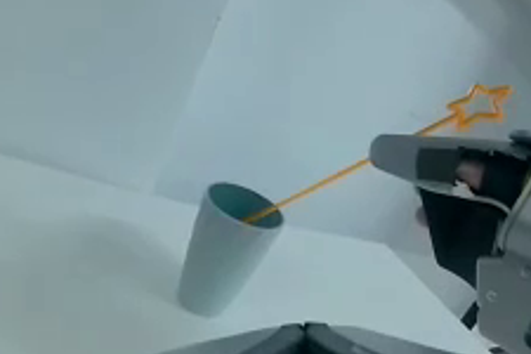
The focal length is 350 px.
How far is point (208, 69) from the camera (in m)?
0.629
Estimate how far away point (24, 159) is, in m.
0.405
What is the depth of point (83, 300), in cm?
26.9
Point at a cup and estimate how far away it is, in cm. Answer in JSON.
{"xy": [225, 251], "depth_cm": 29.6}
